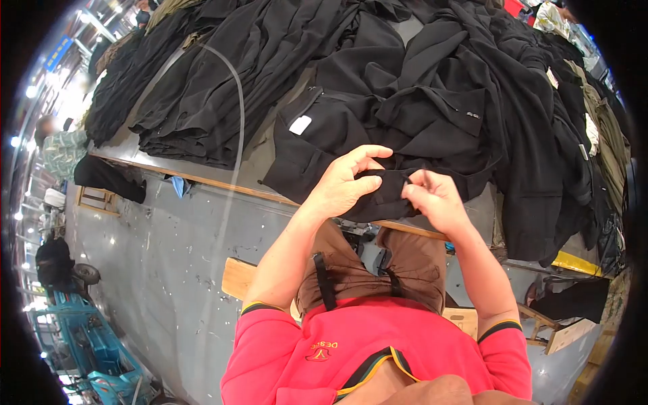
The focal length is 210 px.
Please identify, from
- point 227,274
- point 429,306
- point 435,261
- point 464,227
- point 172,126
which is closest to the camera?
point 464,227

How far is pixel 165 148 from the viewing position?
1.172 feet

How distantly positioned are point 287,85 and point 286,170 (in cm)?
21.6

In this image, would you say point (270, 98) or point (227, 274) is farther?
point (227, 274)

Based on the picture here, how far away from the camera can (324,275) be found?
0.477 meters

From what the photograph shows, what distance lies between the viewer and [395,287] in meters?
0.407

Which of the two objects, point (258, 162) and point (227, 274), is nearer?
point (258, 162)

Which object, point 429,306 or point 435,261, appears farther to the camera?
point 435,261

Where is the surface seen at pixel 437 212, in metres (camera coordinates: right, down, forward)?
(0.147, 0.002, 0.239)

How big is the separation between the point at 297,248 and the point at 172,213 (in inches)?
62.17

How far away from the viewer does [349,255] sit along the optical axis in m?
0.557

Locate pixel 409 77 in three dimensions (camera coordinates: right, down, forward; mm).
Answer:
(148, -233, 282)

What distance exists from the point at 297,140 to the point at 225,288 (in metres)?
0.561

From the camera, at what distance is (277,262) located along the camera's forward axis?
28.4 cm

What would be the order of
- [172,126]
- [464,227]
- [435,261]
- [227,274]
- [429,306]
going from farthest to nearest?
[227,274] > [435,261] > [429,306] > [172,126] > [464,227]

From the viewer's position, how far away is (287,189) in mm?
321

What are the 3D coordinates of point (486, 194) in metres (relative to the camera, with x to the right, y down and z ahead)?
(0.306, -0.032, 0.298)

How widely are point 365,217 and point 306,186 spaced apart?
103mm

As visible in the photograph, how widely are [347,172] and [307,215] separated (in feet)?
0.252

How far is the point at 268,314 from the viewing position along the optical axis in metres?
0.262

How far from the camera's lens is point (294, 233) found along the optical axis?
0.911 feet

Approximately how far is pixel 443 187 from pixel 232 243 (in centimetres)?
124.5

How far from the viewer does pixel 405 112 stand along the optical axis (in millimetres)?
282
